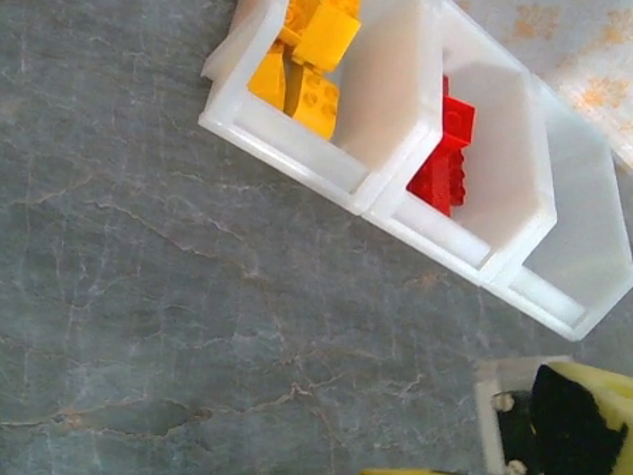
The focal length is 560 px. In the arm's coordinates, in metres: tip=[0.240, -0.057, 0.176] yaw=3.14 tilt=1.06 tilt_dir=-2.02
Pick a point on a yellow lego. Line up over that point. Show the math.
Yellow lego: at (310, 96)
Where the gripper would land: (3, 430)
Offset right in the picture: about 0.151 m
Offset up in the picture: about 0.204 m
Picture right, in the arm's axes = (cos(yaw), sin(yaw)) = (cos(3.14), sin(3.14)) = (-1.000, 0.002)
Picture up, in the arm's axes = (-sin(yaw), cos(yaw)) = (-0.002, -1.000)
Move = offset right * picture right + offset up * picture up = 0.151 * (-1.000, 0.002) + 0.204 * (-0.002, -1.000) = (-0.151, -0.204) m
New position = tip + move = (0.240, -0.057) + (-0.151, -0.204) = (0.089, -0.261) m
Distance to move = sqrt((-0.151)^2 + (-0.204)^2) = 0.254 m
Lined up before the move (within 0.02 m)? 0.254 >= 0.02, so no
